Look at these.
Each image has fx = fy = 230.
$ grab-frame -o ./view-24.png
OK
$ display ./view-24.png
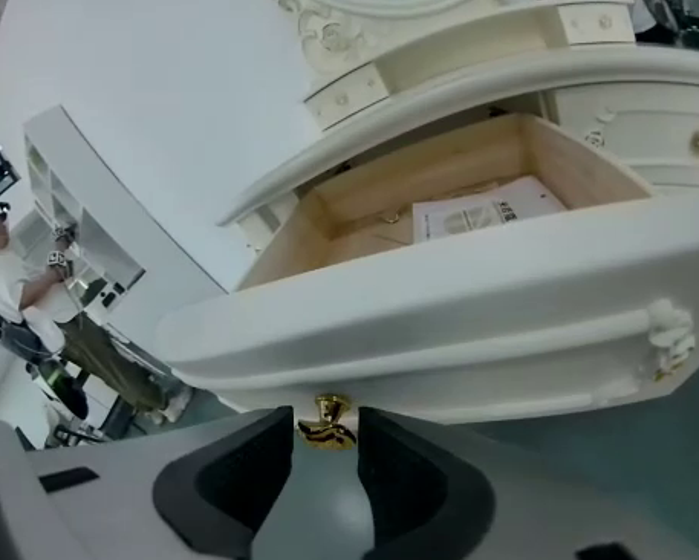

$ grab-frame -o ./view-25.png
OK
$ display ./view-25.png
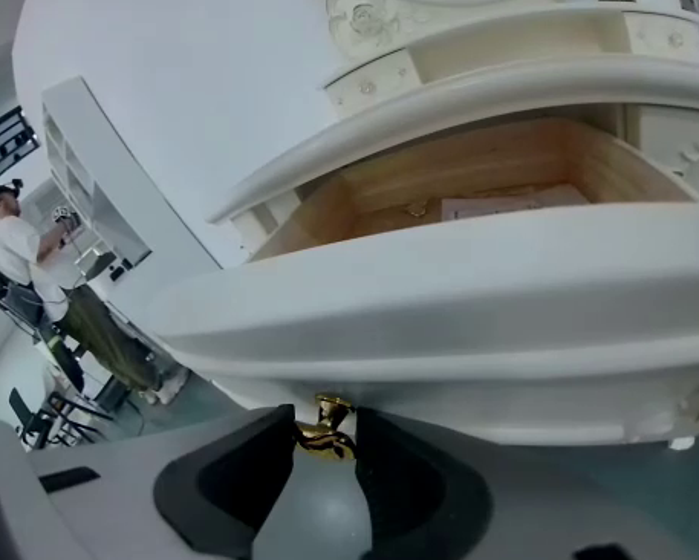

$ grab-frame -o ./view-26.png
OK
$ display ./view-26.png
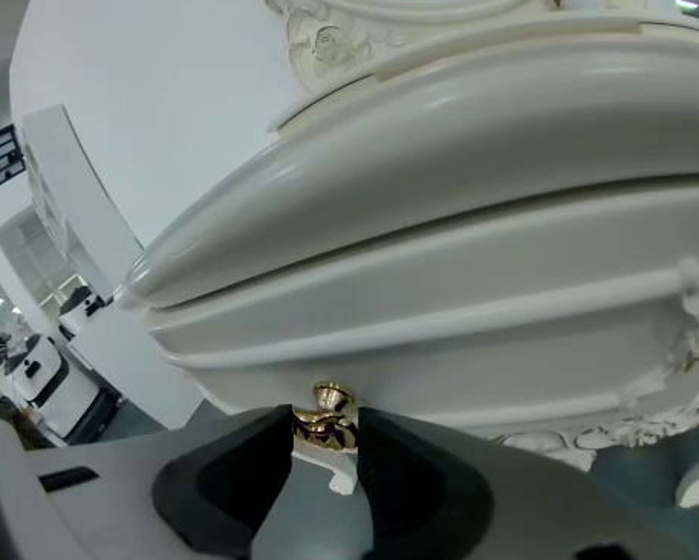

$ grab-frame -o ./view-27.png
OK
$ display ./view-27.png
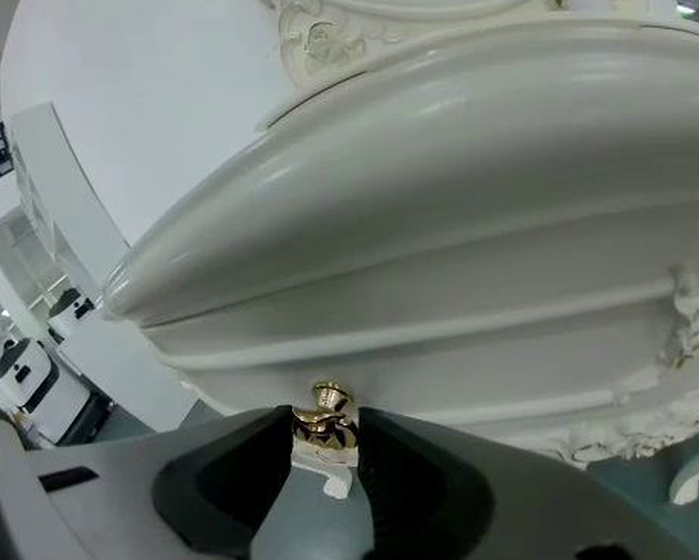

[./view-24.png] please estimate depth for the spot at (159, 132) 0.641 m, roughly.
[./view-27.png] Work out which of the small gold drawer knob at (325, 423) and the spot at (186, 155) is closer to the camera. The nearer one is the small gold drawer knob at (325, 423).
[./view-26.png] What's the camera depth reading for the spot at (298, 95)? 0.383 m, roughly.
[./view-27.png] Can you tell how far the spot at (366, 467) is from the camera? Depth: 0.086 m.
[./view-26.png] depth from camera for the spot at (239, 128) Depth: 0.466 m.
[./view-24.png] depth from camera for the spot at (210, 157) It's 0.707 m away.
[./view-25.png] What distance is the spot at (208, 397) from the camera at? It's 1.009 m away.
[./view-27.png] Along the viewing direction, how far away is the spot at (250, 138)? It's about 0.451 m away.
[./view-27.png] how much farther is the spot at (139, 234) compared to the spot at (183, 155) 0.280 m more distance.
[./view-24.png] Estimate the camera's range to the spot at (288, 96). Looks like 0.537 m.
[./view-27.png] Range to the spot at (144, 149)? Approximately 0.518 m.
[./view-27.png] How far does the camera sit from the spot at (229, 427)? About 0.064 m.
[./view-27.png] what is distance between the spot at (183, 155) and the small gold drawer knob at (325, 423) Estimated: 0.748 m.
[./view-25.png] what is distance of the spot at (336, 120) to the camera Looks like 0.534 m.
